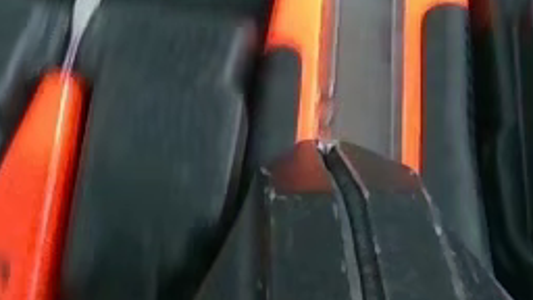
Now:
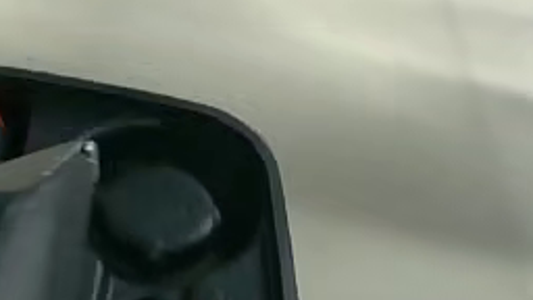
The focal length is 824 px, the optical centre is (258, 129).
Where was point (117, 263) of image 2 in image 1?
out of view
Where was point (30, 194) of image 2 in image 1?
on the gripper
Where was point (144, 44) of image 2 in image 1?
out of view
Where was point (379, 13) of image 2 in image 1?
out of view
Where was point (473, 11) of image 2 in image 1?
out of view
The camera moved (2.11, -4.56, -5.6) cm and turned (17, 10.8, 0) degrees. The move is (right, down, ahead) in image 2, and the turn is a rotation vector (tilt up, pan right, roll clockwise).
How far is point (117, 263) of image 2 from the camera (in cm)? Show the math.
Same point in image 1: out of view, so can't triangulate
Depth by eye ≈ 20.8 cm
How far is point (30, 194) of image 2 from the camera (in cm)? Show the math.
Same point in image 1: it moves with the camera, so can't triangulate
Depth by eye ≈ 8.1 cm
